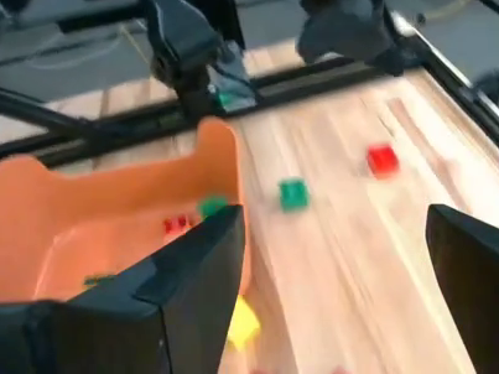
Looking from the camera, where would a wedge on the red studded block near (381, 156) stop it from drifting sideways into the yellow block near (243, 328), right or left? Format: JSON
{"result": "left"}
If the camera had to face the red studded block near (381, 156) squarely, which way would it rotate, right or left? Format: JSON
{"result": "right"}
